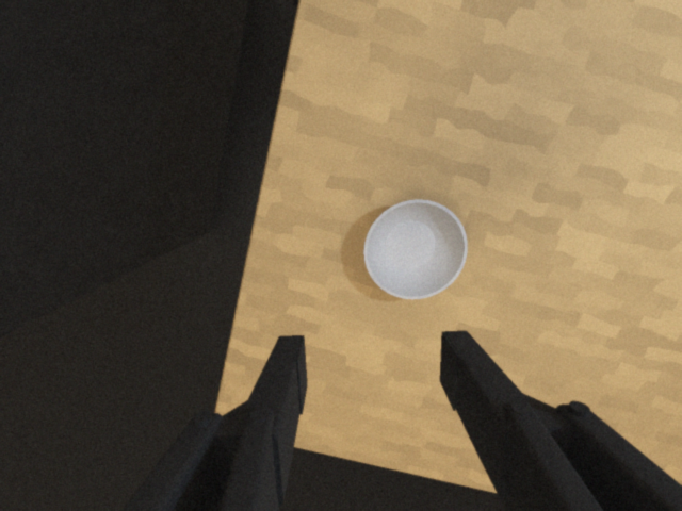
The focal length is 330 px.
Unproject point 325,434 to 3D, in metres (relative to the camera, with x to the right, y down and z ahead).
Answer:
(-0.020, 0.228, 0.423)

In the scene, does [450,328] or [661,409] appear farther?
[661,409]

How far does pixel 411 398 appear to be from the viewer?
0.41m

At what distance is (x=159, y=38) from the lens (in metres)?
0.67

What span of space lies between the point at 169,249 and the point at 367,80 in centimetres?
83.6

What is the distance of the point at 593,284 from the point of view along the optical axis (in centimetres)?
36.7

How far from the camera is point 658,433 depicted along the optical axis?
418 mm

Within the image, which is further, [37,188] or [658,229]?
[37,188]

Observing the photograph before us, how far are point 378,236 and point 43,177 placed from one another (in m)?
0.51

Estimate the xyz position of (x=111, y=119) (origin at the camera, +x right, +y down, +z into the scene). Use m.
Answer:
(-0.409, -0.242, 0.593)

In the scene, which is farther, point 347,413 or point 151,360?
point 151,360

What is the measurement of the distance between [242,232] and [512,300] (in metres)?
1.04

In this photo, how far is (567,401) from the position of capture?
1.334ft

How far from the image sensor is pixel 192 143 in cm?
92.1

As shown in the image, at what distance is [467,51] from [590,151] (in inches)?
6.21

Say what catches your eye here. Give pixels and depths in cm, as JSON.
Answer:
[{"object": "bowl", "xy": [416, 249], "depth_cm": 35.4}]

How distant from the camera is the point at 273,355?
0.12 meters

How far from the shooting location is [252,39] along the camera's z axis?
1.07 metres
